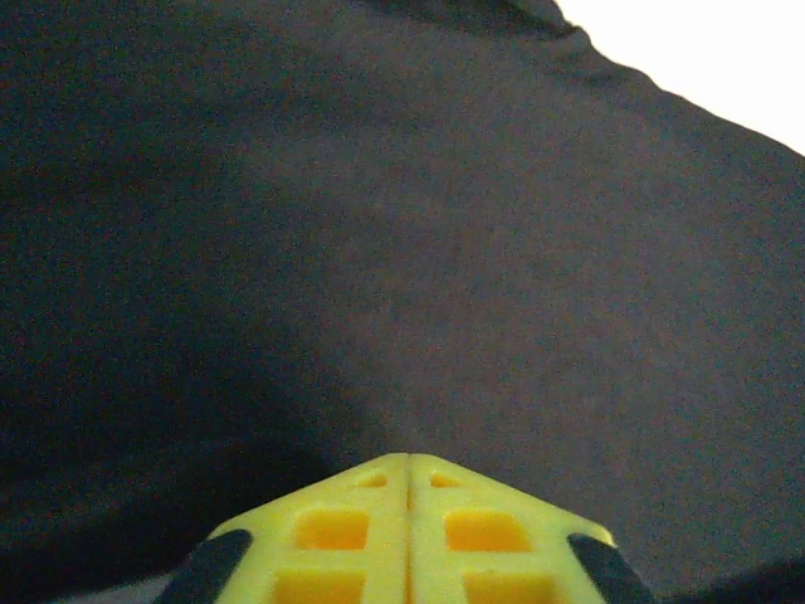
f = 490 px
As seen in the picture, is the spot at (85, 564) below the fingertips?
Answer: yes
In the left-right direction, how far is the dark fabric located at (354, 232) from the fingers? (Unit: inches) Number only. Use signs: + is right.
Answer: -0.8
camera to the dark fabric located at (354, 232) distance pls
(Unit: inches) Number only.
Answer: 7.2
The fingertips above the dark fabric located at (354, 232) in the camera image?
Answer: no
